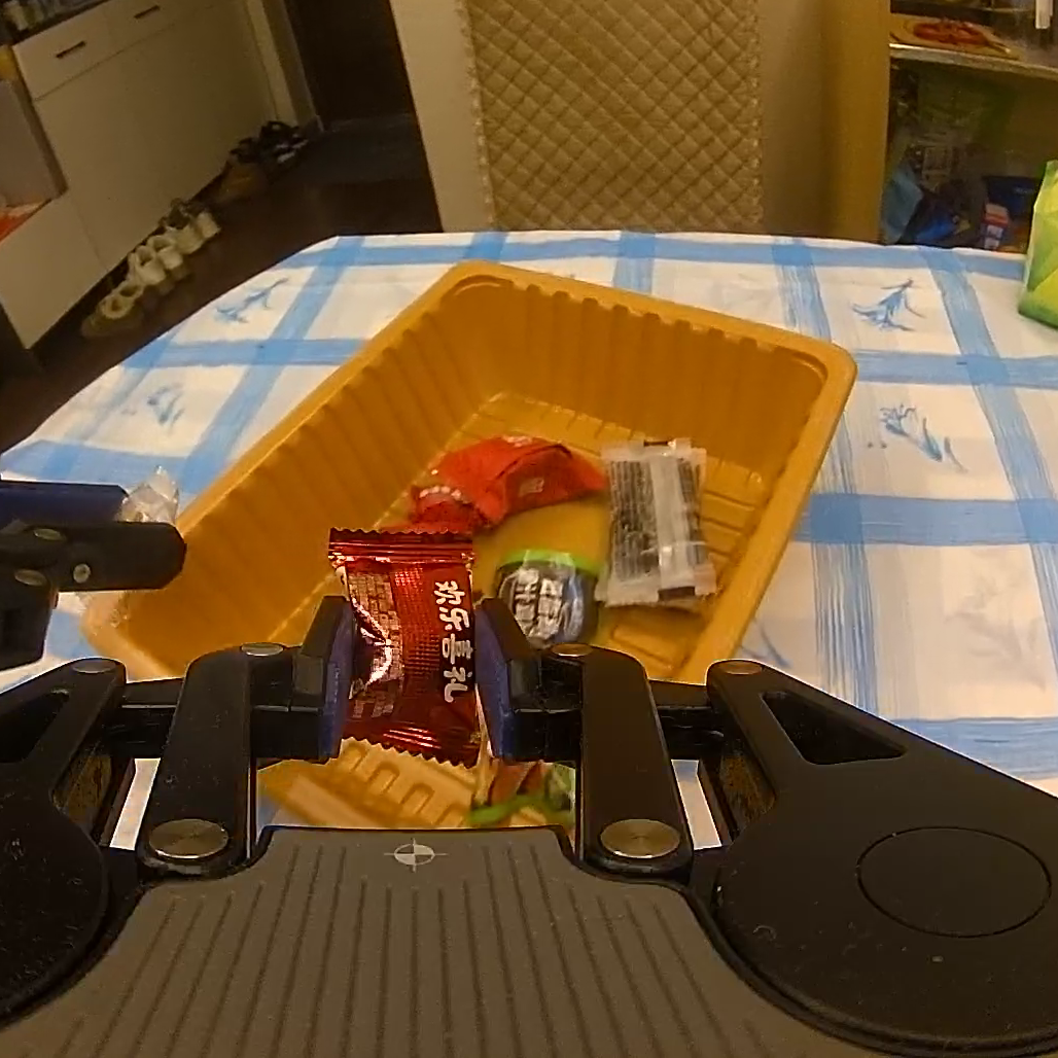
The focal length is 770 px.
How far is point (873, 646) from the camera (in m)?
0.261
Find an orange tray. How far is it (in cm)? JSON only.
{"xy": [497, 349], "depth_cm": 41.0}
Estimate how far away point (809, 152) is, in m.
1.116
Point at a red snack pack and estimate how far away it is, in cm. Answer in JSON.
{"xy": [406, 582], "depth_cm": 14.7}
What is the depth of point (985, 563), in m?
0.270
